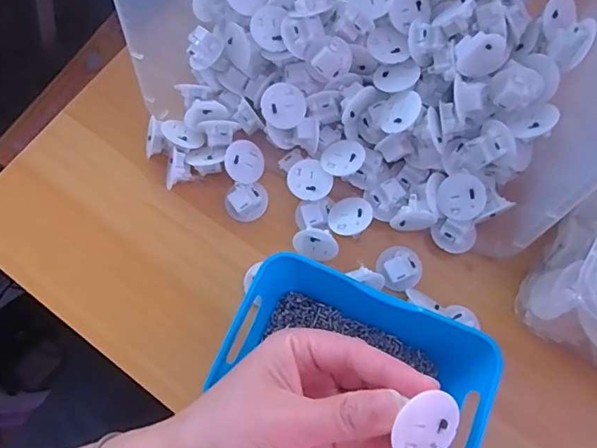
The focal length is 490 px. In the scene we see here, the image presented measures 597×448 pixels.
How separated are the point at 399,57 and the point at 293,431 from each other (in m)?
0.265

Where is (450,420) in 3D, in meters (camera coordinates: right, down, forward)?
(0.065, 0.084, 0.212)

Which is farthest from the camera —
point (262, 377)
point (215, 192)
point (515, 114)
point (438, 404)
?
point (215, 192)

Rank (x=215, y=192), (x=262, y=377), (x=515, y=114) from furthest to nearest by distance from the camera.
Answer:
1. (x=215, y=192)
2. (x=515, y=114)
3. (x=262, y=377)

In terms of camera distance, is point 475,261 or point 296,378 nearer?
point 296,378

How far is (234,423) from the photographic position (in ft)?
0.712

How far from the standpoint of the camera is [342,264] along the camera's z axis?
36.7 cm

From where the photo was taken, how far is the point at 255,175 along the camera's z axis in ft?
1.234

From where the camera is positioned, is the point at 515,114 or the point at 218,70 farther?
the point at 218,70

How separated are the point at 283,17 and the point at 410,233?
0.189m

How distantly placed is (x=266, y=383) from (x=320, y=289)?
11.9 cm

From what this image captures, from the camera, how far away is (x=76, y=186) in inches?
15.24

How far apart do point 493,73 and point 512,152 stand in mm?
57

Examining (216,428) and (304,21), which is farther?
(304,21)

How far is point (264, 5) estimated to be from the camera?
13.91 inches

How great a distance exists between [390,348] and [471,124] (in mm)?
170

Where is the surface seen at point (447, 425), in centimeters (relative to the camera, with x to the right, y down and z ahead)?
(6.4, 8.6, 21.1)

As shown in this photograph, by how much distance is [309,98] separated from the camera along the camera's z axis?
1.190 ft

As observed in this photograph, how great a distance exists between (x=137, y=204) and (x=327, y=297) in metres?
0.165

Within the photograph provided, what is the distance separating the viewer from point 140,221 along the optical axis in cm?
37.8

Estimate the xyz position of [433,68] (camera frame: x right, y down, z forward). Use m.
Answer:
(0.096, -0.112, 0.349)

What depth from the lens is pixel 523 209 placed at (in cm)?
35.4

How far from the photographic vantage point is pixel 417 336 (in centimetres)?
33.8
